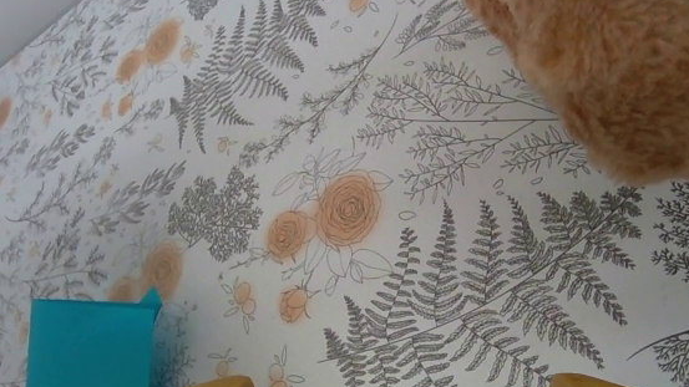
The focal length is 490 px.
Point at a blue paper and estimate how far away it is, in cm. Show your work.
Pixel: (90, 351)
Opposite edges: (29, 359), (149, 367)
Size in the image = sqrt((149 - 29)^2 + (367 - 359)^2) = 120 px
Physical size ≈ 5.8 cm
Depth = focal length * physical size / size in the image = 490 * 5.8 / 120 = 23.7 cm
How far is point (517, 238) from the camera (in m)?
0.207
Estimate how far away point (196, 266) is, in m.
0.301
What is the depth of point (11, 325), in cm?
39.3
